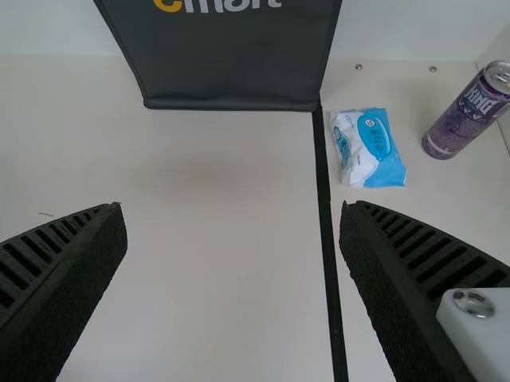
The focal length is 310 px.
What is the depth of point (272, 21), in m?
0.40
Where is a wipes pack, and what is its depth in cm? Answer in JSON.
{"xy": [370, 148], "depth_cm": 44.5}
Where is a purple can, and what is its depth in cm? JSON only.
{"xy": [469, 114], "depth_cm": 40.9}
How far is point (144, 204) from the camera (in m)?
0.46
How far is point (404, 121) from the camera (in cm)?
53.6
